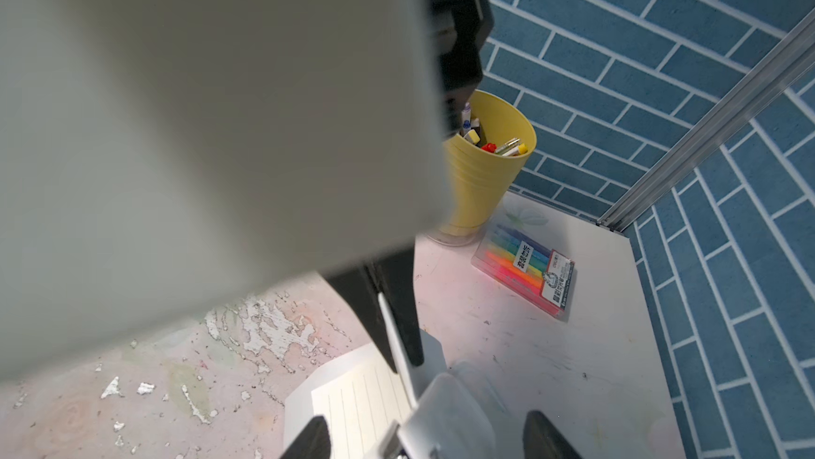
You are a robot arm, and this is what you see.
If I wanted my jaws lined up with the yellow pen cup at [485, 181], how far would I slide sideways? (Unit: m) 0.07 m to the right.
Does the TCP fall short of the yellow pen cup at [485, 181] after 0.4 m along its heading? Yes or no? No.
